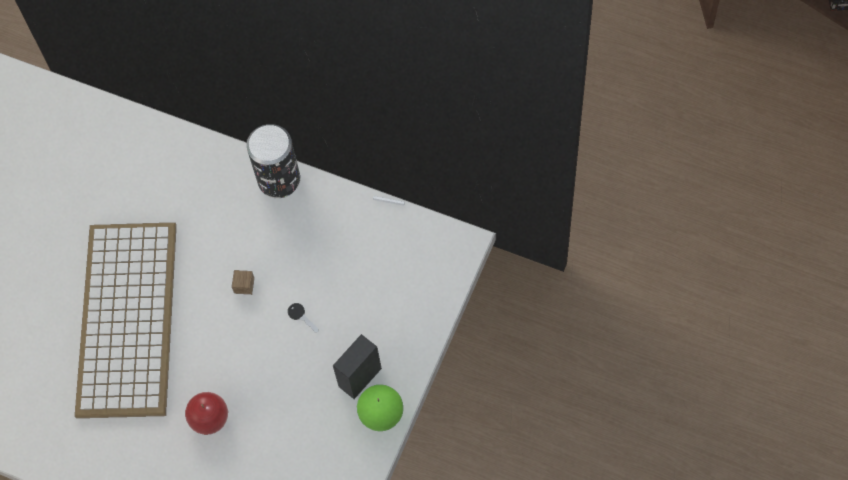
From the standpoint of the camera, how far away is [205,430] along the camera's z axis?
2228 millimetres

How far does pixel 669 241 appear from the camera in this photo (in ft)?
11.01

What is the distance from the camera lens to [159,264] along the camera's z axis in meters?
2.36

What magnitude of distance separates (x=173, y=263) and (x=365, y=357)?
35.7 cm

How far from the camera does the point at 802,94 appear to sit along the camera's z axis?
3486mm

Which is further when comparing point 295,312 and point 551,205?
point 551,205

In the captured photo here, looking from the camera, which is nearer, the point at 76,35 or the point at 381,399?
the point at 381,399

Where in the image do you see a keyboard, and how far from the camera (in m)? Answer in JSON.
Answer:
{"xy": [126, 321], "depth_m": 2.326}

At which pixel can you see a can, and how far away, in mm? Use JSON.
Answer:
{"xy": [273, 161], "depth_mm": 2303}

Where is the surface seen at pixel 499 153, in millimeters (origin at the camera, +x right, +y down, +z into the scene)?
(141, -161, 2967)

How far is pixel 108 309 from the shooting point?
2.33 meters

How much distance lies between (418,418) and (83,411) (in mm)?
1067

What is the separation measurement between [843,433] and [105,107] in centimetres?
161.0

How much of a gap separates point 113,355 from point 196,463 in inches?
8.00

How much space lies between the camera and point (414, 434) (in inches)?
126.26

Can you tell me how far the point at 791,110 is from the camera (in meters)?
3.47

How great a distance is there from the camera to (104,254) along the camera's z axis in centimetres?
237.2

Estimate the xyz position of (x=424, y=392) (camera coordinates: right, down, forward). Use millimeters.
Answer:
(1, 218, 2278)
